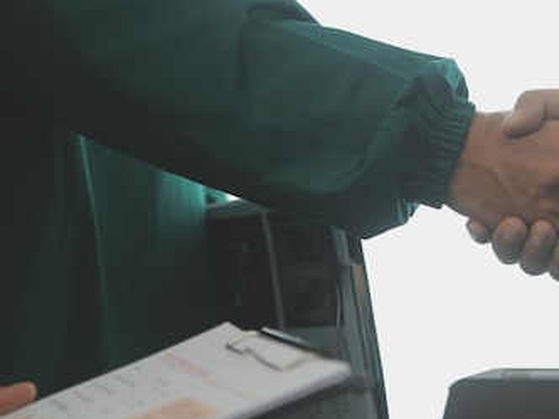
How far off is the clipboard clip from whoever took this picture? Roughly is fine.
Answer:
about 137 centimetres
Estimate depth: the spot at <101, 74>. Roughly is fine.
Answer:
about 174 centimetres
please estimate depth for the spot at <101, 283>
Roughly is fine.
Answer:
about 176 centimetres
